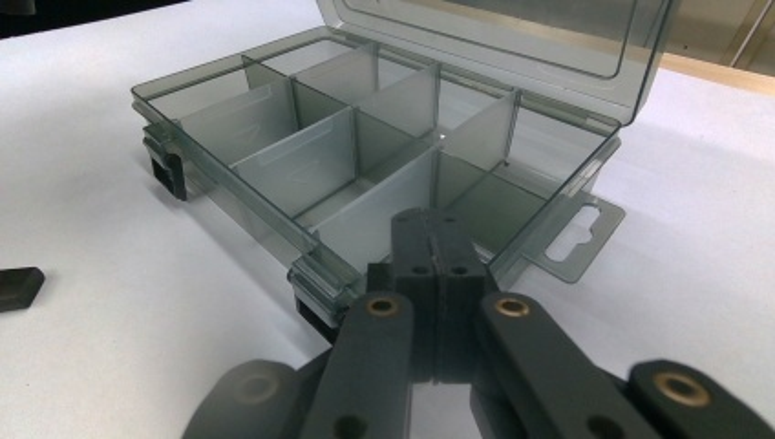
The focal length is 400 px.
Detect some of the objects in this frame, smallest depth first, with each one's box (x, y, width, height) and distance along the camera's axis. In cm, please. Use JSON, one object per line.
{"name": "black plastic part", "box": [627, 360, 148, 79], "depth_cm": 6.1}
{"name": "black plastic part", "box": [477, 293, 183, 146], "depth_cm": 6.1}
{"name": "black plastic part", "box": [300, 293, 113, 146], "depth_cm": 6.1}
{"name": "black plastic part", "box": [183, 360, 119, 79], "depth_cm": 6.2}
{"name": "black plastic part", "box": [294, 298, 44, 46], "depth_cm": 13.1}
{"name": "clear plastic compartment box", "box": [133, 0, 541, 327], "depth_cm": 17.0}
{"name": "black plastic part", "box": [152, 154, 34, 47], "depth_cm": 18.6}

